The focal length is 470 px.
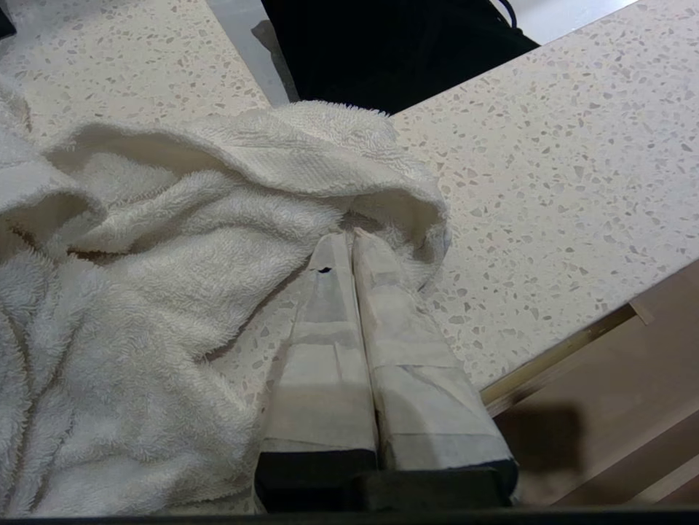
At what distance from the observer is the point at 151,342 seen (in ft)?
0.52

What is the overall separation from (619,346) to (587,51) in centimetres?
70.0

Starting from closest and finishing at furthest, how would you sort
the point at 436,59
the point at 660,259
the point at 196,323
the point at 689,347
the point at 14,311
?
the point at 14,311 → the point at 196,323 → the point at 660,259 → the point at 436,59 → the point at 689,347

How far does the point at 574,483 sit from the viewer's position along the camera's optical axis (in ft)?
2.40

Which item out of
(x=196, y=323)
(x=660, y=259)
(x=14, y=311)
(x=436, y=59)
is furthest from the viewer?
(x=436, y=59)

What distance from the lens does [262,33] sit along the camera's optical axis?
41.1 cm

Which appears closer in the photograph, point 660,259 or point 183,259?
point 183,259

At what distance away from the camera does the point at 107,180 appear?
7.01 inches

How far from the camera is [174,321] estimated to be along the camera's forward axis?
169 millimetres

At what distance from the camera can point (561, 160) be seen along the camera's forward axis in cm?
23.3

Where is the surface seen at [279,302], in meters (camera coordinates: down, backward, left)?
(0.017, -0.196, 0.030)

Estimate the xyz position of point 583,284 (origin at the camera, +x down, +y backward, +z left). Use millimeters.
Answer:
(10, -210, -99)

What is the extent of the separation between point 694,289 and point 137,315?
3.228ft

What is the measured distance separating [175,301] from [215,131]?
2.70 inches

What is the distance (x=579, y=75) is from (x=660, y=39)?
0.174 ft

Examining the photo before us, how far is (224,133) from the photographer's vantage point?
185 mm

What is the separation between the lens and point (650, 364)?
0.81m

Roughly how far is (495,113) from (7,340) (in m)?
0.23

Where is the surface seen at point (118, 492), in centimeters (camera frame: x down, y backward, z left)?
(8.2, -15.9, 8.3)

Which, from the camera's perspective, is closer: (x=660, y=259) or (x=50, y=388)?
(x=50, y=388)

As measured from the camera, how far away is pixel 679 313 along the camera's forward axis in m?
0.85

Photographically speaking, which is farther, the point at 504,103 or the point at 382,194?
the point at 504,103

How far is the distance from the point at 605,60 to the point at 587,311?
0.14m
